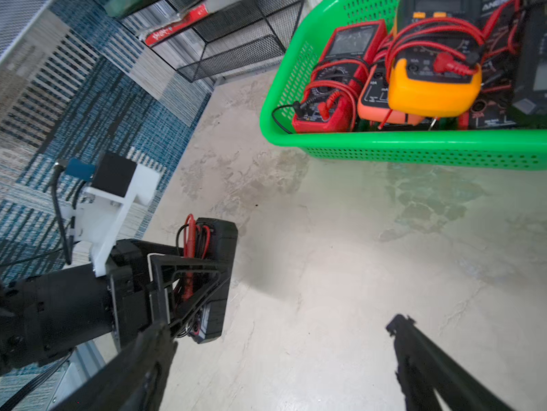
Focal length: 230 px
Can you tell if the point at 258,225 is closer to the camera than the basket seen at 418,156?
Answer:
No.
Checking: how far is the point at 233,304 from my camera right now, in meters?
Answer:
About 0.373 m.
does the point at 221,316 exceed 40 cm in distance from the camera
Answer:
No.
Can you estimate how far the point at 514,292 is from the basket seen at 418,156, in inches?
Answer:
About 5.9 in.
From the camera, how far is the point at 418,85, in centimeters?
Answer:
About 18.3 cm.
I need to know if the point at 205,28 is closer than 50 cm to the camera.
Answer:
No.
